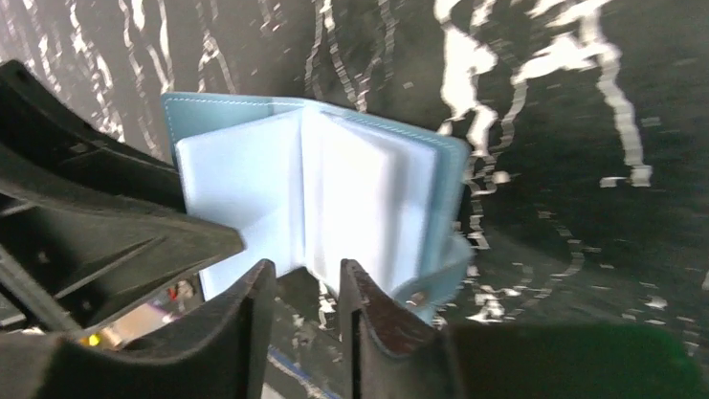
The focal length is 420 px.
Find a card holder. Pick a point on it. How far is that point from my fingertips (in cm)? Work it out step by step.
Where the fingertips would meet: at (304, 268), depth ≈ 14.9 cm
Card holder: at (332, 181), depth ≈ 20.8 cm
Forward = object depth − fingertip depth = 20.8 − 14.9 = 5.9 cm
Right of the fingertips ≈ 1.1 cm
Down from the fingertips ≈ -3.7 cm
Straight-line distance = √(forward² + right² + down²) = √(5.9² + 1.1² + (-3.7)²) = 7.1 cm
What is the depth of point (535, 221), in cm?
15.6
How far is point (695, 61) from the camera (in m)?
0.11
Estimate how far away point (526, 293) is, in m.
0.17
